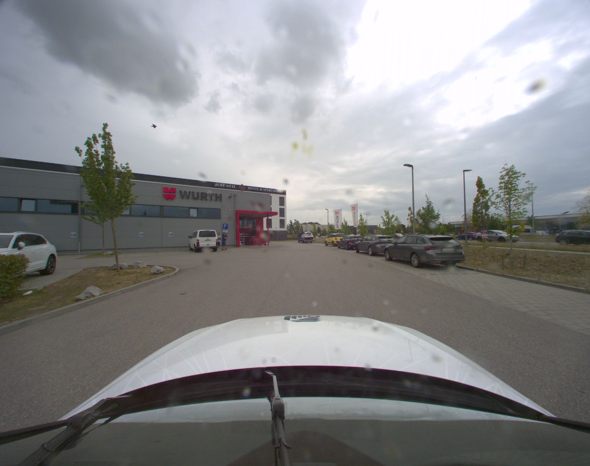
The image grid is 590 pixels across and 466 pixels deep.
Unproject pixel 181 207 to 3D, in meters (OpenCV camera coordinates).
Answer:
(-12.52, -2.53, 23.57)

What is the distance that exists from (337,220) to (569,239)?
30590 millimetres

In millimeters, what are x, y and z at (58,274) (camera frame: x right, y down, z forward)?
(-9825, 1714, 9013)

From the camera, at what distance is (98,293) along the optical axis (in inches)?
214

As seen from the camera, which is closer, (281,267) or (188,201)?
(281,267)

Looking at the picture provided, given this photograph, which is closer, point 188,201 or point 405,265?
point 405,265

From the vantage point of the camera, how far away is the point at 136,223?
69.8 ft

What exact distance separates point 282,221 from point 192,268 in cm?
5425

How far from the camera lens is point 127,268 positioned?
1005cm

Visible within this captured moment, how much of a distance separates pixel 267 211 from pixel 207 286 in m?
22.6

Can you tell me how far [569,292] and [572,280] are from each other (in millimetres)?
1996

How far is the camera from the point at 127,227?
20900mm

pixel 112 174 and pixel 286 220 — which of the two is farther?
pixel 286 220

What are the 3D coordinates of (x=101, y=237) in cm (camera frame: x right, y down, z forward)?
(-1782, 56, 1987)

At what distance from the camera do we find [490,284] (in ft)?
20.9

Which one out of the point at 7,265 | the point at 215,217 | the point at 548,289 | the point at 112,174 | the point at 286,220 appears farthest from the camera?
the point at 286,220

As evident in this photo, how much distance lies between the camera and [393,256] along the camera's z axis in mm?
11731

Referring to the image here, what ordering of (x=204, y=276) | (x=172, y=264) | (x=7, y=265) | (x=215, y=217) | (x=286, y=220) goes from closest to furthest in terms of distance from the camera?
(x=7, y=265) < (x=204, y=276) < (x=172, y=264) < (x=215, y=217) < (x=286, y=220)

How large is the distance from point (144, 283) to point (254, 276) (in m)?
3.37

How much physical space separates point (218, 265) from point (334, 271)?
5.91 meters

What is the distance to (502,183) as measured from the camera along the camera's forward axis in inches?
477

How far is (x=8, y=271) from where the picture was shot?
5176mm

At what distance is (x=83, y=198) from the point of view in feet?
63.3
